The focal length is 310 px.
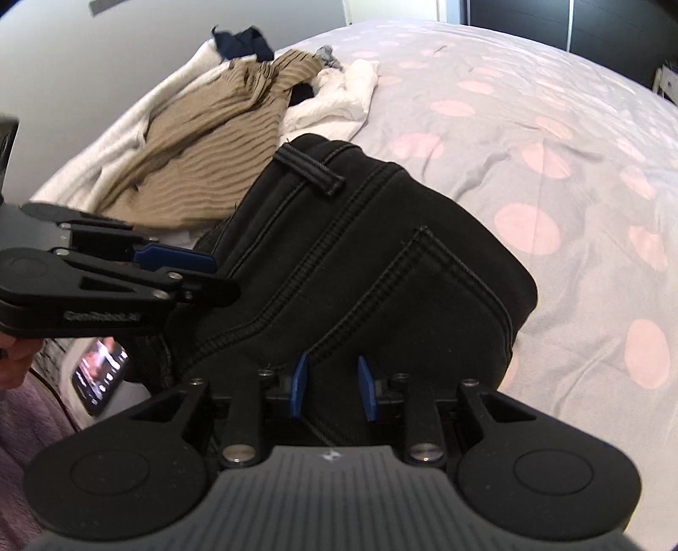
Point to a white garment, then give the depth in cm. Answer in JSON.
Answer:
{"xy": [334, 99], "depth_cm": 37.0}

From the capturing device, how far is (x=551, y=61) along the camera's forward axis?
0.640m

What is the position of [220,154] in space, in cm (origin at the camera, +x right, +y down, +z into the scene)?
(-12.4, -14.3, 31.1)

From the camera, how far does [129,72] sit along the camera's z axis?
102.1 cm

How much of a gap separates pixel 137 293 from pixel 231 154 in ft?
0.823

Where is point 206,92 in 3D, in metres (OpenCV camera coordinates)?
(-0.170, -0.258, 0.344)

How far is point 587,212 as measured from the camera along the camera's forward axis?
10.70 inches

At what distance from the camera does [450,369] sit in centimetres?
12.4

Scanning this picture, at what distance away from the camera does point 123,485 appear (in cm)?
4.1

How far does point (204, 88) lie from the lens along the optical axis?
0.352 meters

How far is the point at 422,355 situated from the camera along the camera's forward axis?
12.5cm

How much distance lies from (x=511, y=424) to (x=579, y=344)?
8.08 inches

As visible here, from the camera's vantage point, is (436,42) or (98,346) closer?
(98,346)

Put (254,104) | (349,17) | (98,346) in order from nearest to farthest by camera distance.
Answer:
(98,346) < (254,104) < (349,17)

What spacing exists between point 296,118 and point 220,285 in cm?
28.2

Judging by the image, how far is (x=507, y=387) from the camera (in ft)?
0.628

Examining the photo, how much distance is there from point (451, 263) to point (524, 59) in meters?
0.962

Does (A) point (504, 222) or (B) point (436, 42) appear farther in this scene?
(B) point (436, 42)

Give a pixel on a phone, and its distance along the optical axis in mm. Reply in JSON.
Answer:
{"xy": [102, 372], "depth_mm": 244}
